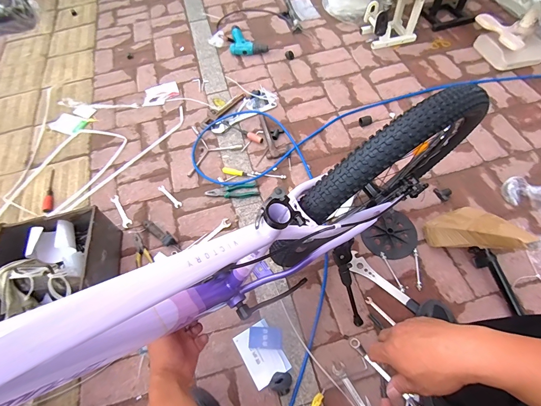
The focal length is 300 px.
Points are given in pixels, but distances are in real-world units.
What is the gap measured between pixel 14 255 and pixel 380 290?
1.048 metres

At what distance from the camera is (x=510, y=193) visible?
968 mm

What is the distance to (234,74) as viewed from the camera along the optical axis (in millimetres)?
1390

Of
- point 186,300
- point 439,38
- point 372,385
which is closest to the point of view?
point 186,300

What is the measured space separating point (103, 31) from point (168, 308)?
1791mm

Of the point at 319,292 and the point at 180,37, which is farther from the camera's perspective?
the point at 180,37

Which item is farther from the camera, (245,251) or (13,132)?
(13,132)

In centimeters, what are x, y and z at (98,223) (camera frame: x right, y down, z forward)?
(-49.2, 5.8, 86.4)

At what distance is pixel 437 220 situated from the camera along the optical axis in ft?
2.951

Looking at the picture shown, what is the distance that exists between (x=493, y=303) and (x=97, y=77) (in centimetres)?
178.7

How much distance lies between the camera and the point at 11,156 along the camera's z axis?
123.6cm

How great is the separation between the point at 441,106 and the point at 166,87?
1235mm

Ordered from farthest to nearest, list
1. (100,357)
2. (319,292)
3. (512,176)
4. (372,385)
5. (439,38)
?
(439,38) → (512,176) → (319,292) → (372,385) → (100,357)

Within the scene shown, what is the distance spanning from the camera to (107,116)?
1.305 meters

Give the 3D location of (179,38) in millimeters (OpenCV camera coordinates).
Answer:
(-473, -854, 1570)

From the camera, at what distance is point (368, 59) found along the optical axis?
1380mm

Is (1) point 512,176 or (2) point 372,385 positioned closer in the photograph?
(2) point 372,385

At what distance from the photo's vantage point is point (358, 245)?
3.083 ft

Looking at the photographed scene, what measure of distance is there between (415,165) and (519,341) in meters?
0.562

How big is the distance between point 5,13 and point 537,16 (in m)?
1.625

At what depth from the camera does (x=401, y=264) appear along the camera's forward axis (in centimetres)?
89.6

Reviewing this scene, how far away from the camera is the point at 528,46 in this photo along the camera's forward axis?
1214 mm

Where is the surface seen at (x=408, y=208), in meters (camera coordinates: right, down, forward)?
(0.455, 0.017, 0.998)
